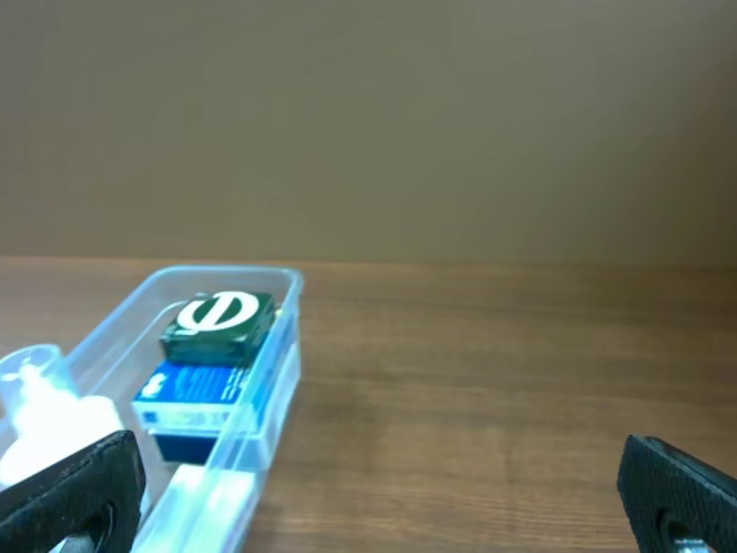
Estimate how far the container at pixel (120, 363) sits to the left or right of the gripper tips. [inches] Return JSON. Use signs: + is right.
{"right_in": -8.2}
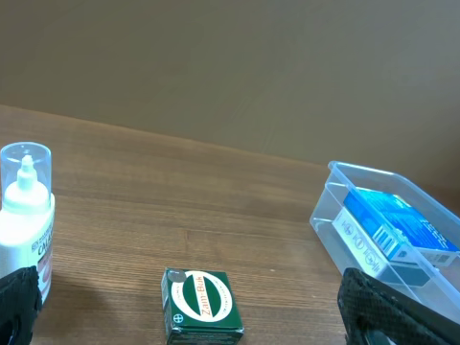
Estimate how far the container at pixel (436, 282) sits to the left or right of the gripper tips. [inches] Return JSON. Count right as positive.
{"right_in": 8.6}
